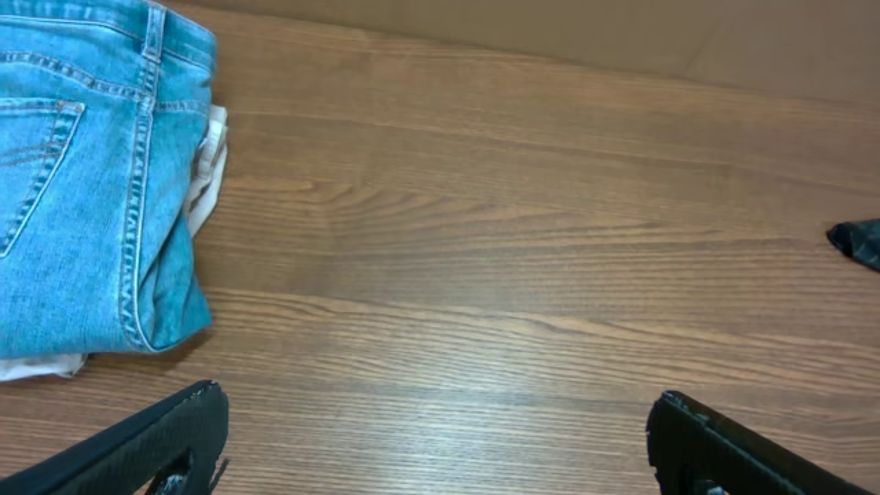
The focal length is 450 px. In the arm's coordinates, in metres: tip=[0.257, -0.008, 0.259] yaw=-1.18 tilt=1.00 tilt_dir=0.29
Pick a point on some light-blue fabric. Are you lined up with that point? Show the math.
Light-blue fabric: pixel (107, 59)
Spot straight below the gripper: (381, 479)
Gap right in the image ≈ -0.237 m
Gap up in the image ≈ 0.280 m
Image right, in the arm's axes = (cos(yaw), sin(yaw)) = (cos(-1.18), sin(-1.18)) = (0.381, -0.925)
Image up, in the arm's axes = (-sin(yaw), cos(yaw)) = (0.925, 0.381)
Move = gap right × image right + gap up × image up = -0.237 × (0.381, -0.925) + 0.280 × (0.925, 0.381) = (0.169, 0.326) m
New position = tip + move = (0.257, -0.008) + (0.169, 0.326) = (0.426, 0.318) m
Length of the move = √(0.169² + 0.326²) = 0.367 m
Lined up (within 0.02 m)? 0.367 ≥ 0.02, so no
